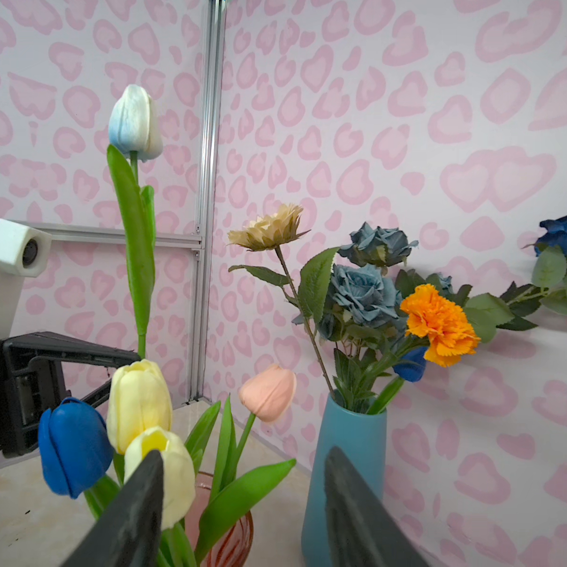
1. Would lifting the yellow tulip at (139, 410) straight up in the picture leave it on the right side of the image?
no
2. To fix the centring error on the cream tulip at (184, 485), should the camera be rotated left or right?
left
3. If the goal is to get the cream tulip at (184, 485) nearer the photo's vertical midline, should I tap its left or right side?
left
4. If you packed items into a bag while scanning the picture left to right, would the yellow tulip at (139, 410) go in after the pink tulip at (265, 394)?
no
5. Suppose a depth-based mist overlay is applied to the picture. Which of the pink tulip at (265, 394) or the cream tulip at (184, 485) would be hidden less by the mist?
the cream tulip
6. Where should a robot be, right or left of the blue tulip at (76, 451), to push it away from the side edge of the picture it's nearest?
left
